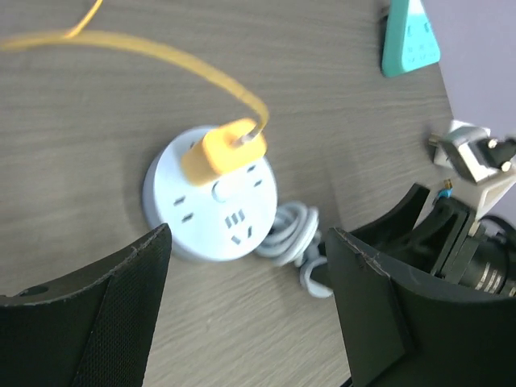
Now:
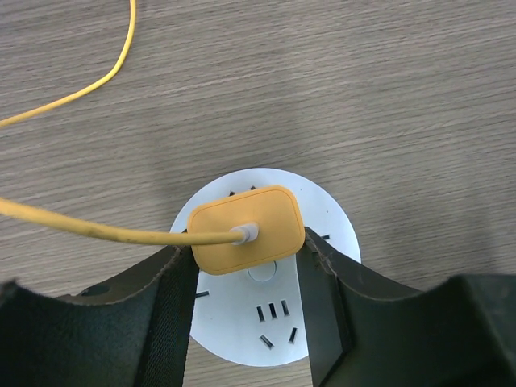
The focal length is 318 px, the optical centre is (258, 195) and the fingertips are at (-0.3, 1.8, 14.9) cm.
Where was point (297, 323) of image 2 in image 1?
[252, 223]
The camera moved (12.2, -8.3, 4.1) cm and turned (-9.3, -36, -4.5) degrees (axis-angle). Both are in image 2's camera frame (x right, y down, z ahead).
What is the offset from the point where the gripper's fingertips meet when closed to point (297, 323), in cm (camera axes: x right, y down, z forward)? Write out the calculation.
In image 1: (252, 223)
Lens distortion: small
With the camera's turn undone = (252, 223) rotated by (9.3, 36, 4.5) degrees = (480, 178)
Parallax in x = 480 − 297 = 183 px
Pixels from centre = 480 − 258 = 222 px
Depth = (focal length × move right − pixels from centre × move ahead) ÷ parallax = (318 × 12.2 − 222 × 4.1) ÷ 183 = (3879.6 − 910.2) ÷ 183 = 2969.4 ÷ 183 = 16.2 cm
Right of the camera = (x − centre x) × depth ÷ focal length = (297 − 258) × 16.2 ÷ 318 = 2.0 cm
Down from the camera = (y − centre y) × depth ÷ focal length = (323 − 195) × 16.2 ÷ 318 = 6.5 cm
From the fingertips = (right, down, depth) − fingertips = (2.0, 6.5, 16.2) − (-0.3, 1.8, 14.9) = (2.3, 4.7, 1.3) cm
Between the fingers? no
